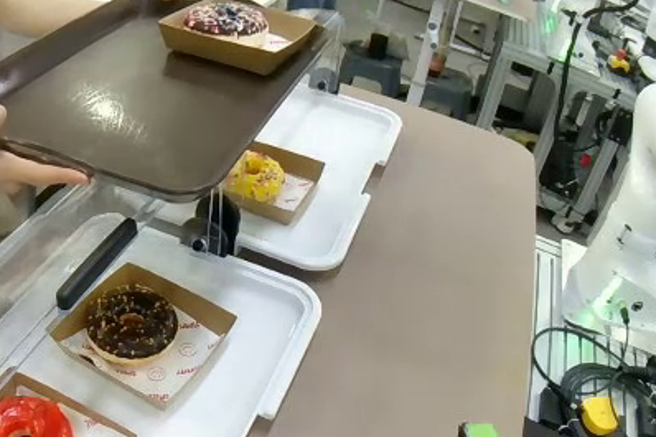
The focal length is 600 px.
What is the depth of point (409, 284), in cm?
71.5
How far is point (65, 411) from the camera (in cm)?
51.2
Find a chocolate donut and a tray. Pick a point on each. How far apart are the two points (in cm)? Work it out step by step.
Chocolate donut: pixel (131, 324), depth ≈ 58.2 cm
Tray: pixel (101, 101), depth ≈ 54.2 cm
Difference across the image ≈ 21.4 cm
Depth difference = 58.2 − 54.2 = 4.0 cm
Total distance = √(difference across the image² + depth difference²) = √(21.4² + 4.0²) = 21.8 cm
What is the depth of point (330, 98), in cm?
100.5
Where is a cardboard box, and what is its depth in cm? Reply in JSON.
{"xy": [206, 322], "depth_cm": 61.1}
